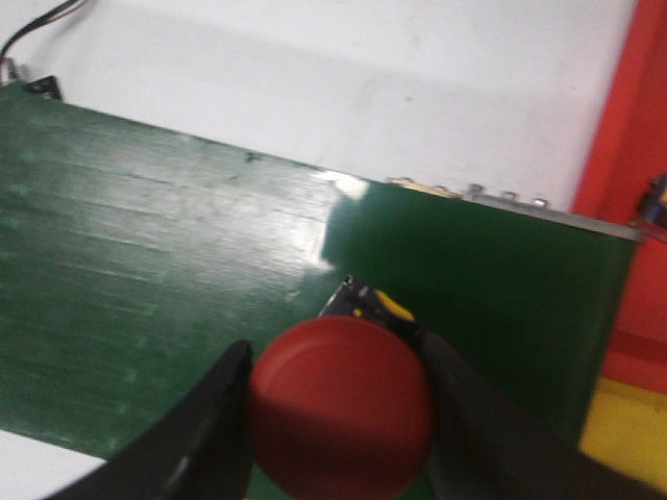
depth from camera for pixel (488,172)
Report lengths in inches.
11.3
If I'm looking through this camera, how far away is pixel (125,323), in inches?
8.9
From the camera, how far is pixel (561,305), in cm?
21.5
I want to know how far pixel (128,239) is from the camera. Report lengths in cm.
22.8
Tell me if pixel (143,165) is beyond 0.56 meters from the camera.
No.
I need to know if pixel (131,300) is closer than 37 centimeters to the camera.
Yes.
